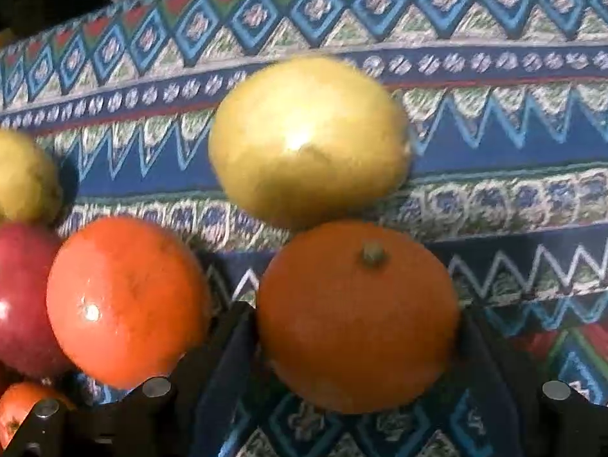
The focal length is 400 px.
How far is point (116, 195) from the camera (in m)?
0.187
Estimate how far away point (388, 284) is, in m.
0.093
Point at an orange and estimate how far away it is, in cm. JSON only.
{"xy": [357, 317], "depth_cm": 8.9}
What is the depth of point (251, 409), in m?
0.144
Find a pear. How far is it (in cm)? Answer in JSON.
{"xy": [308, 139], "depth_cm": 12.1}
